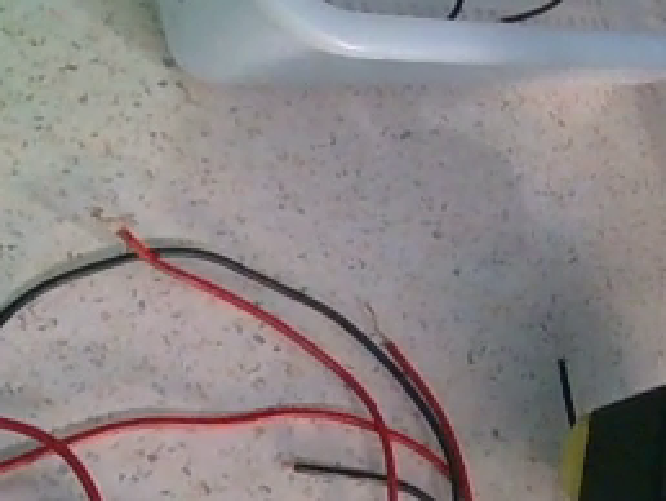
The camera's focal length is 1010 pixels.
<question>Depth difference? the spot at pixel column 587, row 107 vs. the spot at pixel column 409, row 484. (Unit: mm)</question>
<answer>134 mm</answer>
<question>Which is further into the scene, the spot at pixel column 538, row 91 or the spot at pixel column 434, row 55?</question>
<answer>The spot at pixel column 538, row 91</answer>
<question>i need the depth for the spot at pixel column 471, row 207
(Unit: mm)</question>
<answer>432 mm</answer>
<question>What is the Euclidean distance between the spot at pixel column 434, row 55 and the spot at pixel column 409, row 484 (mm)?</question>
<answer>160 mm</answer>
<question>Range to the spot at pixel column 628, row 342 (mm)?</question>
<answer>464 mm</answer>
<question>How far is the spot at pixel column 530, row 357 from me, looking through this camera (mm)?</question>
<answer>425 mm</answer>
